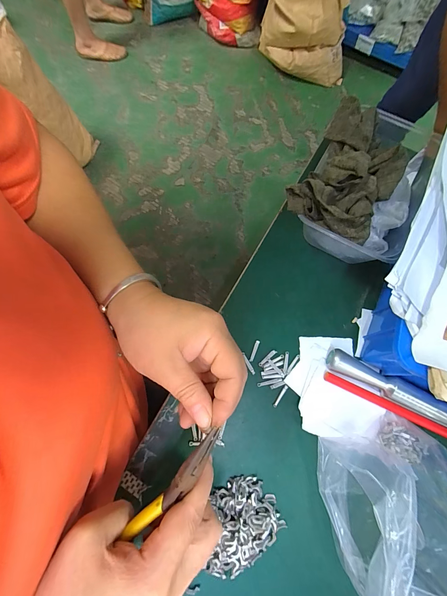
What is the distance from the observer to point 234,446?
26.1 centimetres

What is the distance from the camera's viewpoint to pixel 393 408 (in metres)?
0.26

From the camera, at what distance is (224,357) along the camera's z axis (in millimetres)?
183

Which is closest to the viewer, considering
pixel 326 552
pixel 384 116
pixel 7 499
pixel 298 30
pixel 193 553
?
pixel 7 499

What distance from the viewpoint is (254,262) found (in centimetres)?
30.9

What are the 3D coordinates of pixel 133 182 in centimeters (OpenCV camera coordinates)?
(-40.1, -51.2, 122.3)

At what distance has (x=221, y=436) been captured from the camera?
0.26 m

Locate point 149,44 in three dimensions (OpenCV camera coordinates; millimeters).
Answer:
(-408, -1405, 1526)

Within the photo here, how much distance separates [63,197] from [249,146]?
1214mm

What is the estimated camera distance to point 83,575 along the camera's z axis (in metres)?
0.15

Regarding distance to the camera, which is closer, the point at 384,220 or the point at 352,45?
the point at 384,220

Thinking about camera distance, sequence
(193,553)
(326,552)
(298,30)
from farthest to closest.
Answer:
(298,30)
(326,552)
(193,553)

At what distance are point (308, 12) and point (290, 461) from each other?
62.12 inches

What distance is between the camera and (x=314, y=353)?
0.924ft

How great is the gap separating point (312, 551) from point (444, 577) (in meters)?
0.09

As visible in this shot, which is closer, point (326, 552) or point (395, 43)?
point (326, 552)

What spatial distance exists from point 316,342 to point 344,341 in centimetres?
3.0

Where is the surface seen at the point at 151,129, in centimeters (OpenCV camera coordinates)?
(-34.0, -80.1, 130.6)

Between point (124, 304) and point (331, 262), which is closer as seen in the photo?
point (124, 304)

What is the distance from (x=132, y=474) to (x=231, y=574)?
117mm

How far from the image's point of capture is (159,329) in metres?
0.18

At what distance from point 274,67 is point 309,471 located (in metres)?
1.69

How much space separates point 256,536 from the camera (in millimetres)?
236
